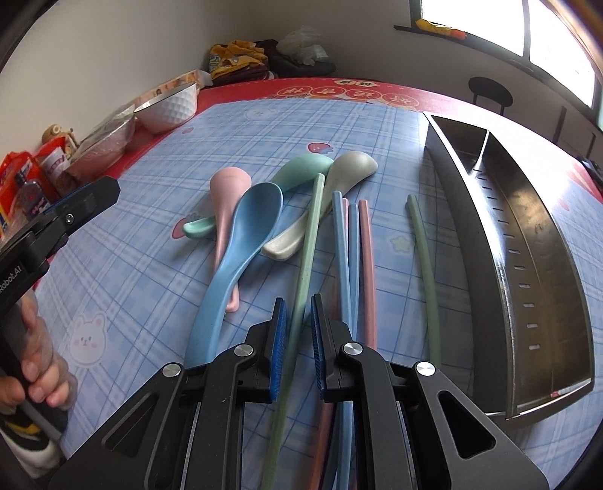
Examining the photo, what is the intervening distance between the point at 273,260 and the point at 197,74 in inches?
32.83

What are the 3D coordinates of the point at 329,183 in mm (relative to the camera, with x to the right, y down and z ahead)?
(26, -53, 178)

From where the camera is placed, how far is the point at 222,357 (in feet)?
0.235

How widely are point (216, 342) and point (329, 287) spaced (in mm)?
72

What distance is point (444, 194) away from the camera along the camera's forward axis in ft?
0.571

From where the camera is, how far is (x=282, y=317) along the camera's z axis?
0.333ft

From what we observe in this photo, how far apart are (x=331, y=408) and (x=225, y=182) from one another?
176 mm

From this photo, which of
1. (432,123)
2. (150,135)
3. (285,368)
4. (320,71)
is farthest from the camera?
(320,71)

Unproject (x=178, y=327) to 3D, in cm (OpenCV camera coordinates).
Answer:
(-7.7, 5.0, 13.1)

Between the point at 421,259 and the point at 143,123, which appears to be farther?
the point at 143,123

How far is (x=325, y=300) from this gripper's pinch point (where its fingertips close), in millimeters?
17

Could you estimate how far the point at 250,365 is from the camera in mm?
72

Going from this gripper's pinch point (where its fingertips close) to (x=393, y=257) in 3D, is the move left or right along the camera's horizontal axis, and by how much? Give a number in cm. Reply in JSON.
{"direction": "right", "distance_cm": 6.2}

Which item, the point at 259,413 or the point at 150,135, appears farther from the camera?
the point at 150,135

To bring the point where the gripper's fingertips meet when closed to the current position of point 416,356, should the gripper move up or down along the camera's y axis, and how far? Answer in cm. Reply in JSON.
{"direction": "down", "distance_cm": 2.0}

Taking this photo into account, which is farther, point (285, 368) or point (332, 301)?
point (332, 301)

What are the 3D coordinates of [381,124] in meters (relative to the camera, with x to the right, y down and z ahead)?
(0.113, -0.169, 0.266)

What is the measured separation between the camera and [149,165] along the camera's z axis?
28.9cm

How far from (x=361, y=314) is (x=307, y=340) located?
0.108 feet

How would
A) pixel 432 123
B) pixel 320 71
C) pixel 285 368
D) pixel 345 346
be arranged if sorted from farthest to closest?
pixel 320 71
pixel 432 123
pixel 285 368
pixel 345 346

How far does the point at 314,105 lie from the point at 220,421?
40.3 centimetres

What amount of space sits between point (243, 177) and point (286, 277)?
3.85 inches

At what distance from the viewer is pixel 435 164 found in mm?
196

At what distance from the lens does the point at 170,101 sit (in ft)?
1.059

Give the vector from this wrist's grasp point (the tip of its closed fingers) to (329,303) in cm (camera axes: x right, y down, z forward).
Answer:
(1.7, -0.6, 0.2)

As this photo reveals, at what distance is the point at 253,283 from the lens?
145 mm

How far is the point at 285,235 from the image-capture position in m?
0.150
